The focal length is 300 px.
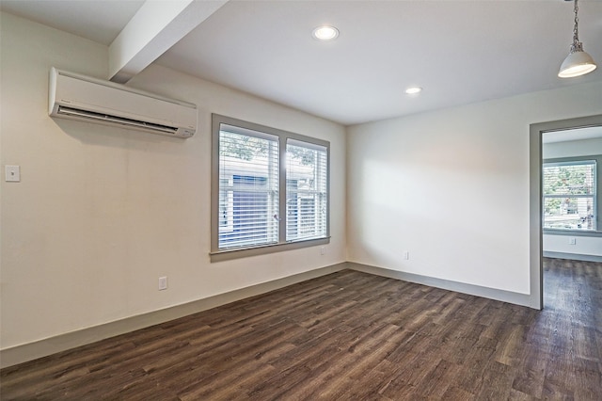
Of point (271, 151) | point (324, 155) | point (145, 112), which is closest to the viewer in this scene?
point (145, 112)

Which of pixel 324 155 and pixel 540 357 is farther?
pixel 324 155

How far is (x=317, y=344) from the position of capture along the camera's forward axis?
2592mm

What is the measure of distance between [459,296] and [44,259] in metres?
4.53

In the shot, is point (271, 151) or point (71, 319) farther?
point (271, 151)

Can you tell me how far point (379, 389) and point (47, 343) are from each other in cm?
256

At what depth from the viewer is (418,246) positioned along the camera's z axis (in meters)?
4.57

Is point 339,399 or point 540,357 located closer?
point 339,399

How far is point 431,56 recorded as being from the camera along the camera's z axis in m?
2.71

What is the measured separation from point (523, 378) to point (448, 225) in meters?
2.40

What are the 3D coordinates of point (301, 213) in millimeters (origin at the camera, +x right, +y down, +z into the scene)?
(7, 199, 4648)

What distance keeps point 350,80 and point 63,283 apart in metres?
3.32

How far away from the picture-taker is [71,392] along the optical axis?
6.33 feet

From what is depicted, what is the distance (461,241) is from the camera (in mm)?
4148

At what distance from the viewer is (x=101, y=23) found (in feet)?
7.58

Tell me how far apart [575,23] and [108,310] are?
4284 mm

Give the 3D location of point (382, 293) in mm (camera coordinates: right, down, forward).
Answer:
(1115, 1270, 4066)

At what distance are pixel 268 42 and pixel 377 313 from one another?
9.69 feet

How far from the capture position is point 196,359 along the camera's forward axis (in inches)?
92.1

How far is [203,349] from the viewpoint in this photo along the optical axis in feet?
8.16

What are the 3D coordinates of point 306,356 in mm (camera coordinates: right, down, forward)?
(42, 1262, 2406)

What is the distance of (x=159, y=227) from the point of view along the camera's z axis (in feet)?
9.76

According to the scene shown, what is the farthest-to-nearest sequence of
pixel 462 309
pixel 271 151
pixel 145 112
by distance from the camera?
pixel 271 151
pixel 462 309
pixel 145 112
